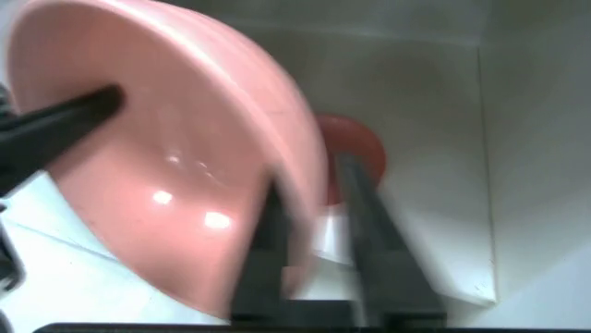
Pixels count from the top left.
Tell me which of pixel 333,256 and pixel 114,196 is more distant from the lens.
pixel 333,256
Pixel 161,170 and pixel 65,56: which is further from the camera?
pixel 161,170
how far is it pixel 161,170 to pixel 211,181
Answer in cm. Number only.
3.1
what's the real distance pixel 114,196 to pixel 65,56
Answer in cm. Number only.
7.5
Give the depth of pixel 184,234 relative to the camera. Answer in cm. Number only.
17.1
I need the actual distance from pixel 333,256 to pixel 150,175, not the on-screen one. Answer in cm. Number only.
22.2
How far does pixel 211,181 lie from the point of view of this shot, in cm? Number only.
17.2
